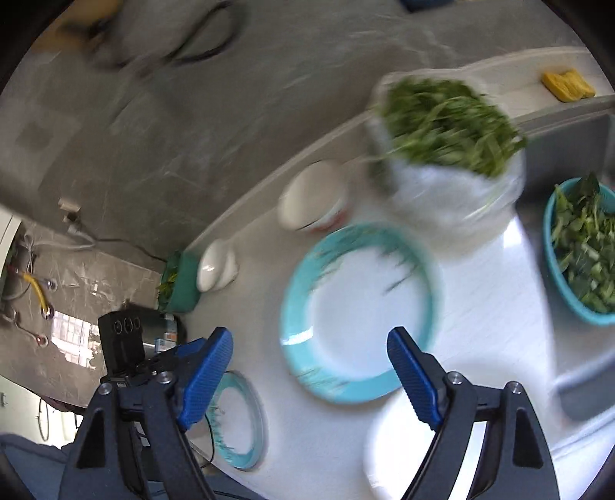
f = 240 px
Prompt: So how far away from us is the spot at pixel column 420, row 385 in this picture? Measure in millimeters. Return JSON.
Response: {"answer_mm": 72}

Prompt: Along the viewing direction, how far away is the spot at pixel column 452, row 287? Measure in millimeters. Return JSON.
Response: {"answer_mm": 209}

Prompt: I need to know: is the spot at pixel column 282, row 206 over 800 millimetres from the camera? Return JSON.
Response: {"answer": false}

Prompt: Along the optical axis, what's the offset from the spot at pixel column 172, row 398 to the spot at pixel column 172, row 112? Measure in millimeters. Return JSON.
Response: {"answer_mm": 204}

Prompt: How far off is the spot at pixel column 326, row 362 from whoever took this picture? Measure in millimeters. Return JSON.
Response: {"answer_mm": 279}

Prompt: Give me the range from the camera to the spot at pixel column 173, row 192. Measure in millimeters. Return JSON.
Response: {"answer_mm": 429}

